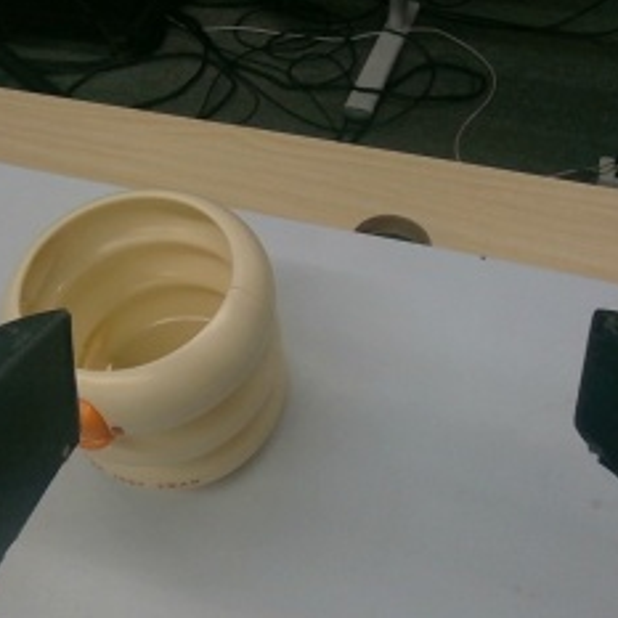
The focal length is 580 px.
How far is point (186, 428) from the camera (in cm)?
20.3
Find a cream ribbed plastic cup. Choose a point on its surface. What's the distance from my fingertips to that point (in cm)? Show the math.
Where the fingertips would meet: at (318, 332), depth ~ 11.2 cm
Cream ribbed plastic cup: at (149, 263), depth ~ 25.5 cm
Forward = object depth - fingertip depth = 25.5 - 11.2 = 14.3 cm
Right of the fingertips ~ -6.3 cm
Down from the fingertips ~ -2.2 cm
Straight-line distance = sqrt(forward**2 + right**2 + down**2) = sqrt(14.3**2 + (-6.3)**2 + (-2.2)**2) = 15.8 cm
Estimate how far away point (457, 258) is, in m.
0.318
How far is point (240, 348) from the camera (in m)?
0.196
